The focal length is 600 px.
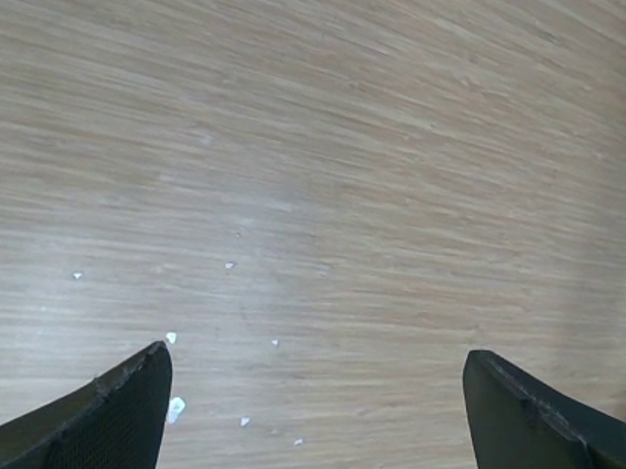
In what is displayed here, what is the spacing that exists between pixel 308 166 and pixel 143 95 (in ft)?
0.333

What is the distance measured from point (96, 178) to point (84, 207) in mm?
16

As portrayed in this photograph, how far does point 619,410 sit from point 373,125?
16.49 inches

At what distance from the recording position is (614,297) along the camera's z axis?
1.763 feet

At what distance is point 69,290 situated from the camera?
0.307m

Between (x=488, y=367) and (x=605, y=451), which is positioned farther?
(x=488, y=367)

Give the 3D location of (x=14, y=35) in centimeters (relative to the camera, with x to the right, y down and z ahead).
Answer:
(-13.3, -8.8, 27.6)

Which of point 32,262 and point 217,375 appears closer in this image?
point 32,262

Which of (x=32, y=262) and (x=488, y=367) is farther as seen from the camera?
(x=32, y=262)

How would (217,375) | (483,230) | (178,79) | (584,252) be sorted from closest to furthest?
1. (178,79)
2. (217,375)
3. (483,230)
4. (584,252)

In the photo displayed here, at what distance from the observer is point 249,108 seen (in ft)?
1.102

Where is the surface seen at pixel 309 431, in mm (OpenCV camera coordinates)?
(-2, 134, 397)

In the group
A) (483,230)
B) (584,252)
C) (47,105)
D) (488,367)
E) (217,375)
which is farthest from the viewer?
(584,252)

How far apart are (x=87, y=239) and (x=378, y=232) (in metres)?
0.180

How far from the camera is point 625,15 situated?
470 mm

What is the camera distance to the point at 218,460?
367 mm

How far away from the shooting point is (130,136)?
0.308 m

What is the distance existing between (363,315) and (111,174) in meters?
0.185

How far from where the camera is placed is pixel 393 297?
1.348ft

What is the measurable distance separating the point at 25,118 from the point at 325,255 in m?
0.181

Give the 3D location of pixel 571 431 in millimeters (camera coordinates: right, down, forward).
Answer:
(39, 29, 85)

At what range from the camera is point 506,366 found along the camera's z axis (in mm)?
121

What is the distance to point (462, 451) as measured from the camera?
477 mm
